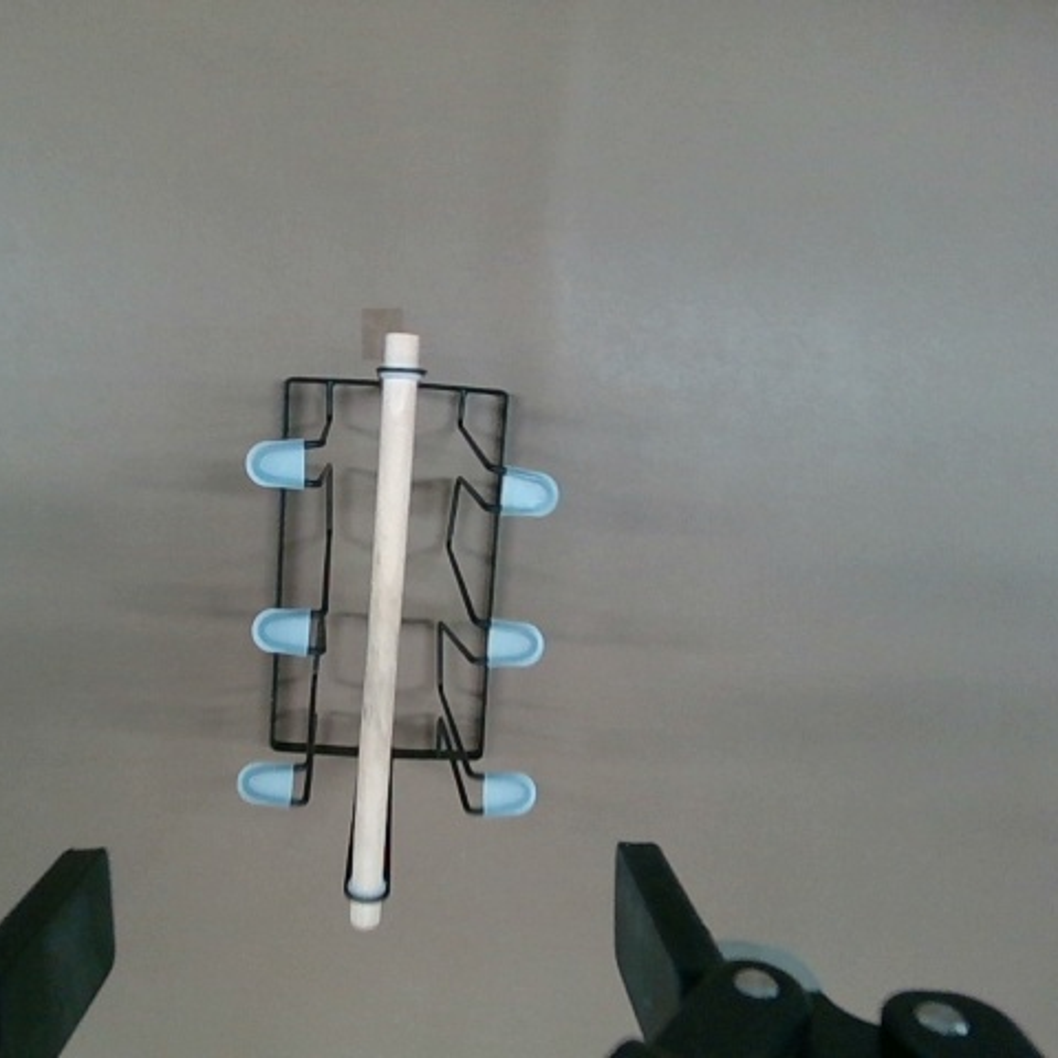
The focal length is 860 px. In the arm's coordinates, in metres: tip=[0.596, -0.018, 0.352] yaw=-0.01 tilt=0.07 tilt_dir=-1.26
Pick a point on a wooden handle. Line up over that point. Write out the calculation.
Wooden handle: at (382, 640)
Where the gripper would land: (385, 629)
Gap right in the picture ~ -0.002 m
Gap up in the picture ~ -0.005 m
Picture right, in the arm's axes = (cos(yaw), sin(yaw)) = (cos(-0.01), sin(-0.01)) = (1.000, -0.010)
Picture up, in the arm's axes = (-sin(yaw), cos(yaw)) = (0.010, 1.000)
Move = gap right * picture right + gap up * picture up = -0.002 * (1.000, -0.010) + (-0.005) * (0.010, 1.000) = (-0.002, -0.005) m
New position = tip + move = (0.596, -0.018) + (-0.002, -0.005) = (0.594, -0.023) m
Length of the move = sqrt((-0.002)**2 + (-0.005)**2) = 0.005 m
Lined up before moving (within 0.02 m)? 0.005 < 0.02, so yes
